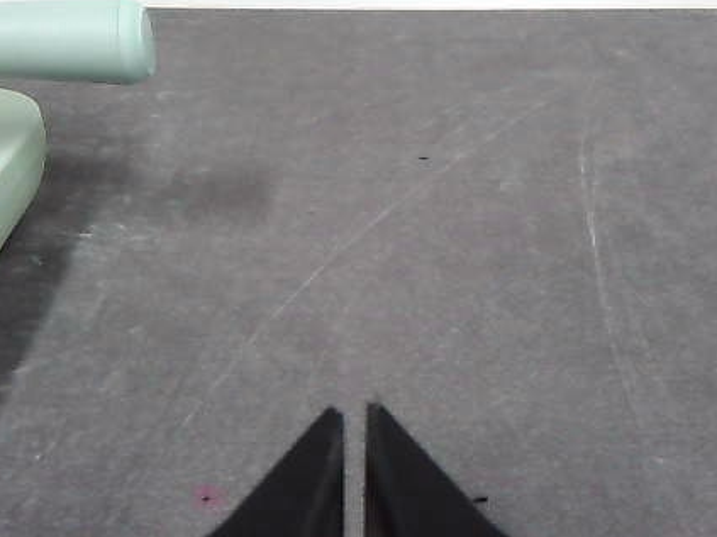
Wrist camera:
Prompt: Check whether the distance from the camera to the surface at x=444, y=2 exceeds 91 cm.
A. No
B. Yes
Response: A

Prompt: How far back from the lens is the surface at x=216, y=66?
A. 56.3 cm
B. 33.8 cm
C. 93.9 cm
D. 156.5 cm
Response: A

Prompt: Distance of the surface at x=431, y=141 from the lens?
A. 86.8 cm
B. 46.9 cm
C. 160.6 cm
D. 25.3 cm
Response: B

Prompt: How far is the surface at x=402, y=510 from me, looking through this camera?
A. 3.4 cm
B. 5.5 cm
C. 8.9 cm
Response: C

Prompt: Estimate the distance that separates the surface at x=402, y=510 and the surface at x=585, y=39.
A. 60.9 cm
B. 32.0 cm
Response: A

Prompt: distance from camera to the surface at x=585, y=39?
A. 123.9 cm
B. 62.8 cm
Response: B

